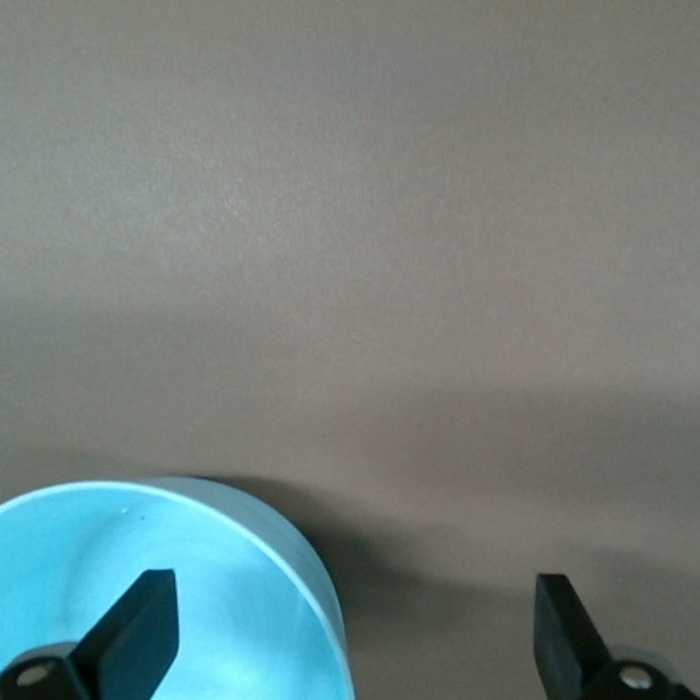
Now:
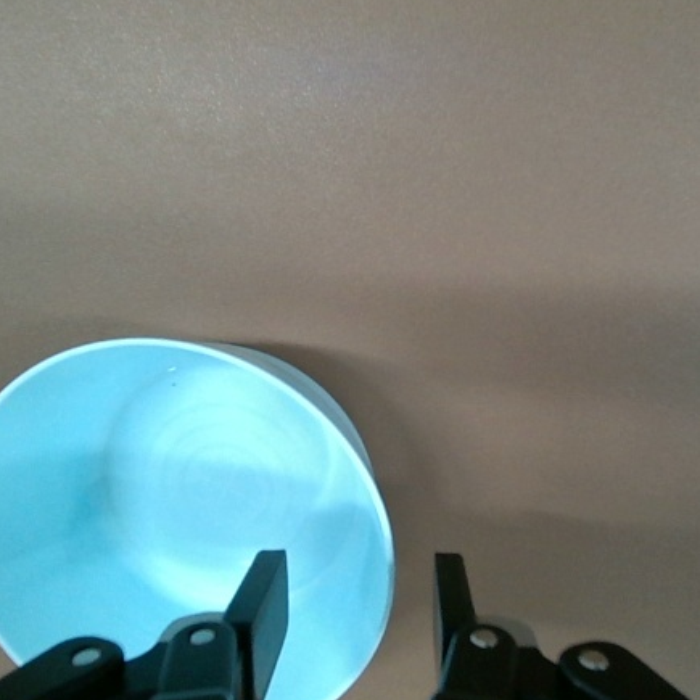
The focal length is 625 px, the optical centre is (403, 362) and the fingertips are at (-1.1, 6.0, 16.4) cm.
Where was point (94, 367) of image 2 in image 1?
[51, 511]
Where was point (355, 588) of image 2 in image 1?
out of view
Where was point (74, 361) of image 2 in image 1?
[30, 506]
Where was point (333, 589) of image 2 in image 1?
out of view
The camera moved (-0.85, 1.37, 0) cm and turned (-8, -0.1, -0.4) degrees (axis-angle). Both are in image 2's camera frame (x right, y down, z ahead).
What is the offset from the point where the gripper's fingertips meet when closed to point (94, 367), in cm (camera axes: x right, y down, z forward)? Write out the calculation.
In image 1: (51, 511)
Lens distortion: small
Without the rotation = (51, 511) rotated by (8, 0.1, 0.4) degrees = (60, 419)
Parallax in y = 419 - 367 = 52 px
Pixels from centre = 419 - 362 = 57 px
Depth = (focal length × move down - pixels from centre × move ahead) / parallax = (625 × 1.37 - 57 × 0) / 52 = (856.25 - 0) / 52 = 856.25 / 52 = 16.5 cm
Right of the camera = (x - centre x) × depth / focal length = (94 - 403) × 16.5 / 625 = -8.2 cm
Down from the camera = (y - centre y) × depth / focal length = (367 - 362) × 16.5 / 625 = 0.1 cm
Offset = (right, down, depth) - fingertips = (-8.2, 0.1, 16.5) - (-1.1, 6.0, 16.4) = (-7.1, -5.9, 0.1) cm
Between the fingers? no
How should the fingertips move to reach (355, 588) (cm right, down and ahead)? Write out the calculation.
In image 1: out of view, so can't triangulate
Depth by eye ≈ 18.4 cm
Right of the camera = (x - centre x) × depth / focal length = (355 - 403) × 18.4 / 625 = -1.4 cm
Down from the camera = (y - centre y) × depth / focal length = (588 - 362) × 18.4 / 625 = 6.7 cm
Offset = (right, down, depth) - fingertips = (-1.4, 6.7, 18.4) - (-1.1, 6.0, 16.4) = (-0.3, 0.7, 2.0) cm
Between the fingers? no
